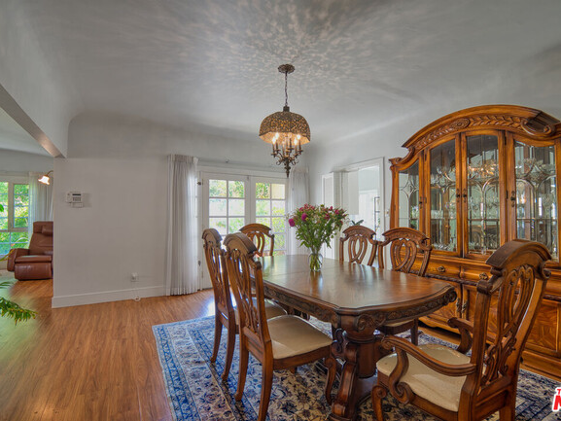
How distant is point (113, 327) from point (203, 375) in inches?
63.0

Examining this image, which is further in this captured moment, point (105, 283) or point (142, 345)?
point (105, 283)

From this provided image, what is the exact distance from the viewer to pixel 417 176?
128 inches

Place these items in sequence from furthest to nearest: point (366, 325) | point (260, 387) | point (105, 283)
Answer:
point (105, 283), point (260, 387), point (366, 325)

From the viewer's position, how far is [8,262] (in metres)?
6.35

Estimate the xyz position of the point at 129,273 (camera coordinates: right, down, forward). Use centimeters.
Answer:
(-221, 93, 431)

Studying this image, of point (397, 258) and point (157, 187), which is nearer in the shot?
point (397, 258)

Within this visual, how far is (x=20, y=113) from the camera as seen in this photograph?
87.6 inches

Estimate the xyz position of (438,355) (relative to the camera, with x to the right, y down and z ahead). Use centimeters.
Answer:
(82, 75, 150)

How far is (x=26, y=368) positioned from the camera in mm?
2330

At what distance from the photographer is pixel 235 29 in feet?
6.92

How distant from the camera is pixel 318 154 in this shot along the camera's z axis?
5.53 m

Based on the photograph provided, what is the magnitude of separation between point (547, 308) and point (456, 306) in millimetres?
685

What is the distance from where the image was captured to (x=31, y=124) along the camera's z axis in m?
2.52

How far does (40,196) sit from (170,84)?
598 centimetres

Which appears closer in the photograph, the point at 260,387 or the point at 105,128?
the point at 260,387

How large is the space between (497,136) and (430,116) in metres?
1.08

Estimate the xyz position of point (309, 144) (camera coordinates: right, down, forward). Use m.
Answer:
(0.56, -1.26, 5.52)

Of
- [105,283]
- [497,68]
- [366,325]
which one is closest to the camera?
[366,325]

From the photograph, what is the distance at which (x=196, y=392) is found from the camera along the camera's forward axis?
198cm

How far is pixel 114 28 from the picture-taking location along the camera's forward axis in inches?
83.3

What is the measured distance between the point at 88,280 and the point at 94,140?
6.44ft

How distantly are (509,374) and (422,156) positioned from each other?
7.75 ft
